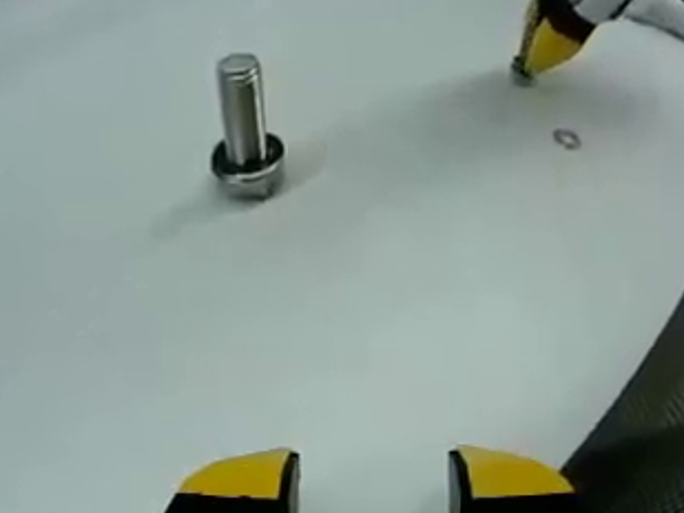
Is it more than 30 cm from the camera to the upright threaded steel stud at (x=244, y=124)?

No.

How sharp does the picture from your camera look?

The picture is rather soft and low in detail.

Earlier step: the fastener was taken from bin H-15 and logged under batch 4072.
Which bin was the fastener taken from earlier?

It was taken from bin H-15.

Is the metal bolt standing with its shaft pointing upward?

Yes, it is.

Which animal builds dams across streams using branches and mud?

The beaver.

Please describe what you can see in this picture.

A metal bolt stands upright on a pale surface with a small ring lying farther back, a yellow-tipped tool or gripper at the top right, and your own yellow and black gripper fingers at the bottom edge.

